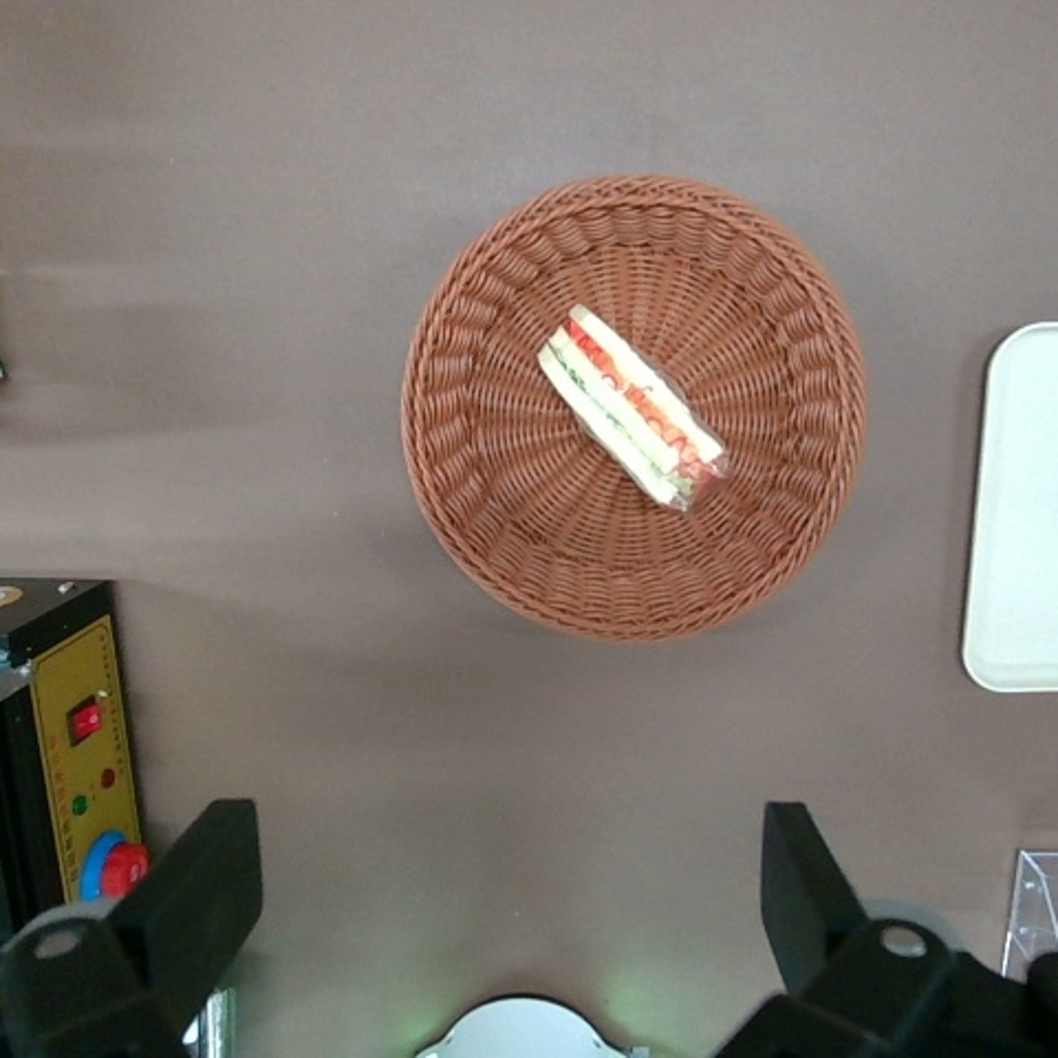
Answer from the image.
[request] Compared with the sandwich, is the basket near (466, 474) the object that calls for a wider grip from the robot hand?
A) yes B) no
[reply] A
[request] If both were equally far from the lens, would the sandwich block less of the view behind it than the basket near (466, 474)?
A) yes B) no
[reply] A
